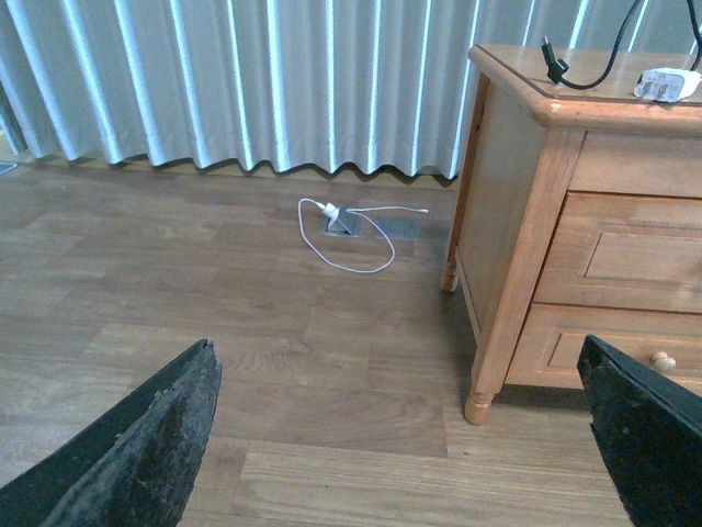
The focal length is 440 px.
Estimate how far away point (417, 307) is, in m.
0.971
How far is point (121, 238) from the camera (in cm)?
115.2
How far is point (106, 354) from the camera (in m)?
0.823
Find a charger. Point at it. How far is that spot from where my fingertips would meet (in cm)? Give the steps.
Where the fingertips would meet: at (395, 349), depth ≈ 10.2 cm
Charger: at (666, 83), depth ≈ 38.6 cm
Ahead = object depth - fingertip depth = 38.6 - 10.2 = 28.4 cm
Right of the fingertips ≈ 27.1 cm
Down from the fingertips ≈ -18.4 cm
Total distance = sqrt(ahead^2 + right^2 + down^2) = sqrt(28.4^2 + 27.1^2 + (-18.4)^2) = 43.4 cm
